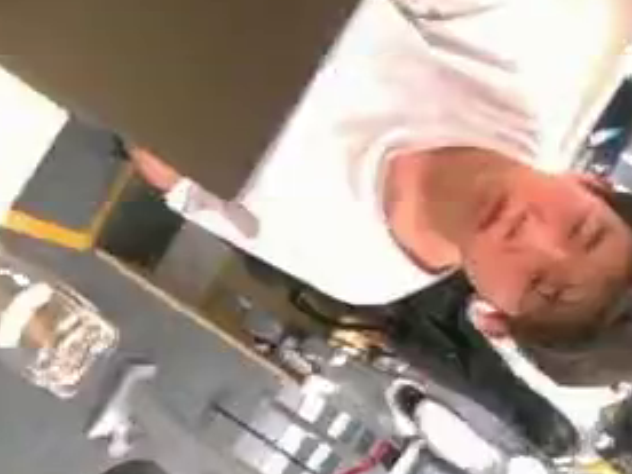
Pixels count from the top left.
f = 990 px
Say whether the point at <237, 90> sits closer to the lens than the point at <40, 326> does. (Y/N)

Y

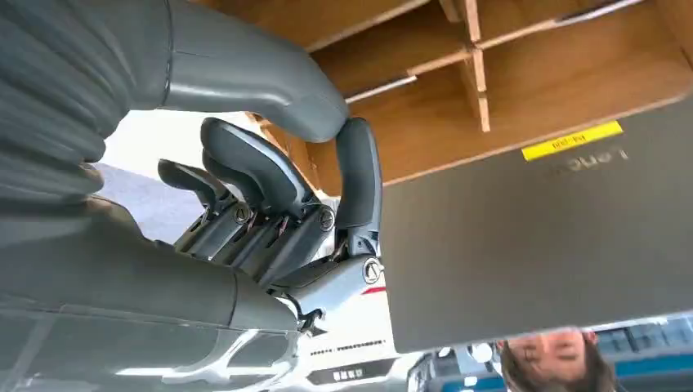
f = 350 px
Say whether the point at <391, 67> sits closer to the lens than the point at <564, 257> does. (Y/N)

Y

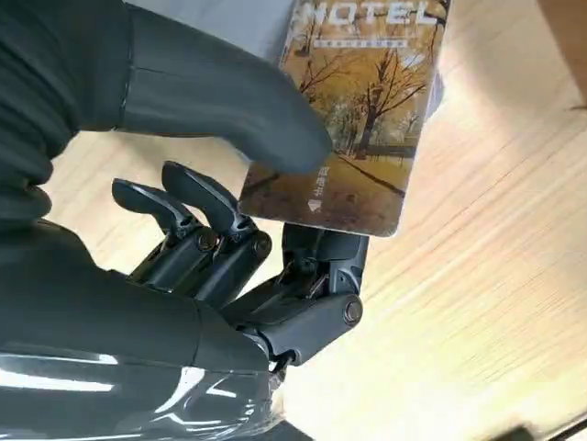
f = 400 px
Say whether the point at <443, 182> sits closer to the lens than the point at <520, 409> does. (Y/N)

Y

